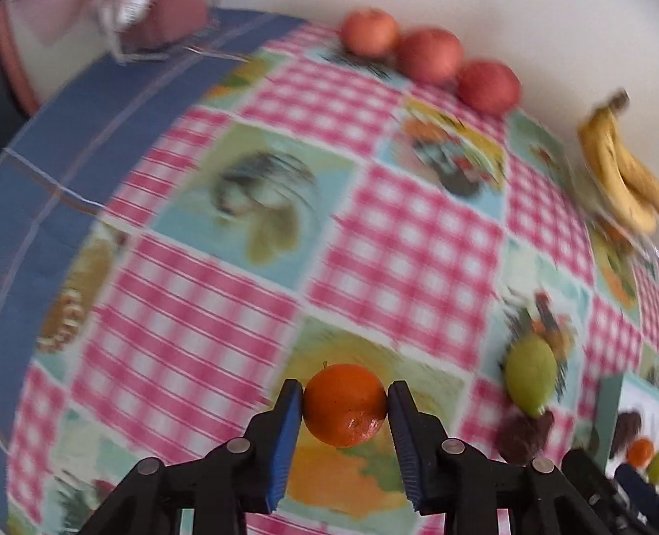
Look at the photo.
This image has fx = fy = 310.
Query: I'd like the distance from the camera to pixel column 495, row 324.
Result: 19.5 cm.
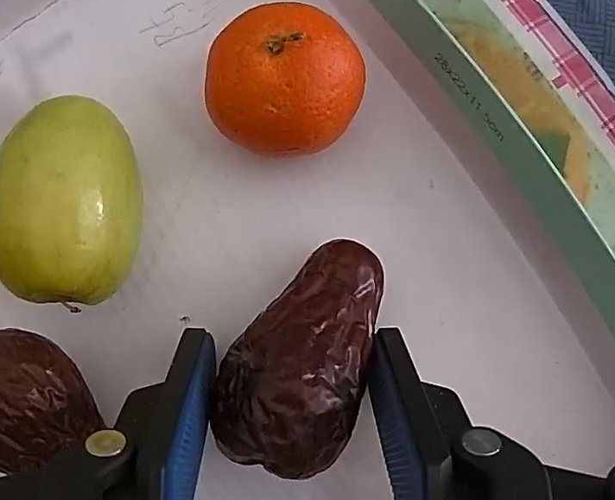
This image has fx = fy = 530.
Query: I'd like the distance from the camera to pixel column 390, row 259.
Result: 13.6 cm.
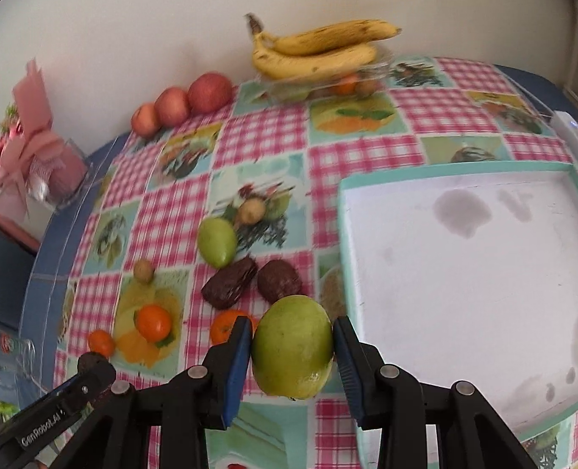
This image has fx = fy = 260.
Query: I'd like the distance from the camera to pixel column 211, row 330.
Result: 18.6 cm.
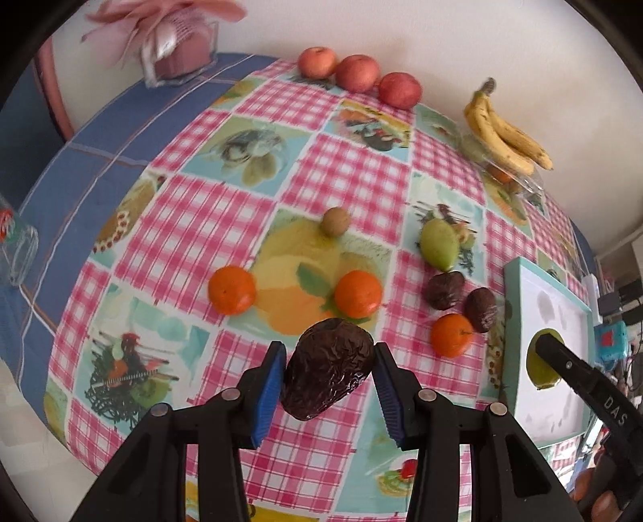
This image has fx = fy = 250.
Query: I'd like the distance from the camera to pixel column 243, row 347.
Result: 17.2 cm.
